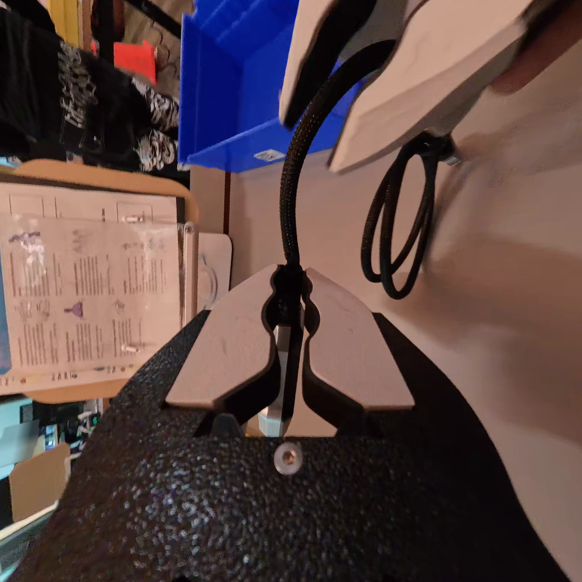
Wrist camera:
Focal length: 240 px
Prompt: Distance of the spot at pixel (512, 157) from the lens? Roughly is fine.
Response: 20 cm

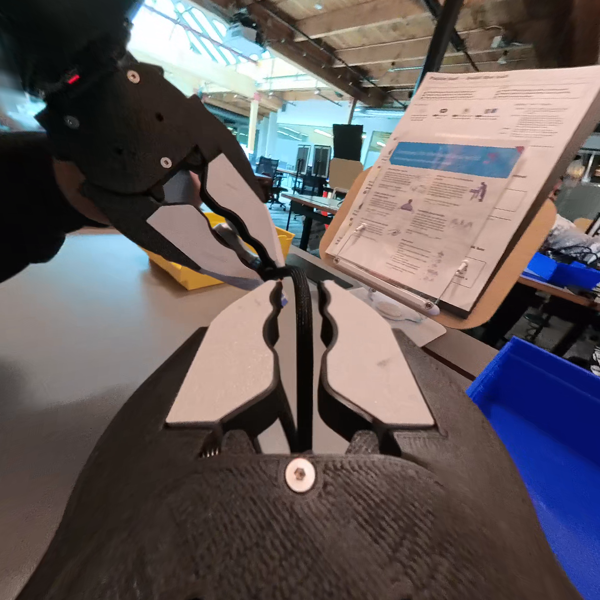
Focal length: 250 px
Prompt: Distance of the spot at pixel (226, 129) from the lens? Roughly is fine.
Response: 16 cm

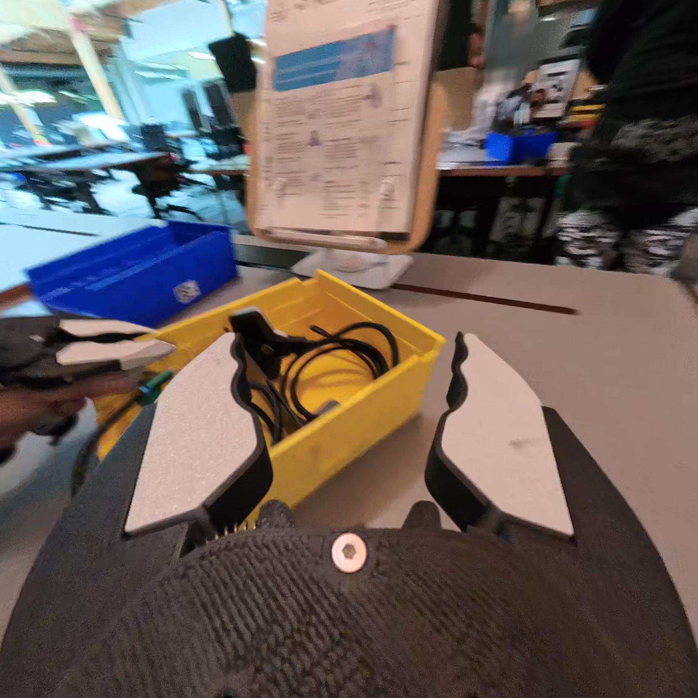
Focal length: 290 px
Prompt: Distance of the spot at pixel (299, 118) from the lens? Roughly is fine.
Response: 48 cm

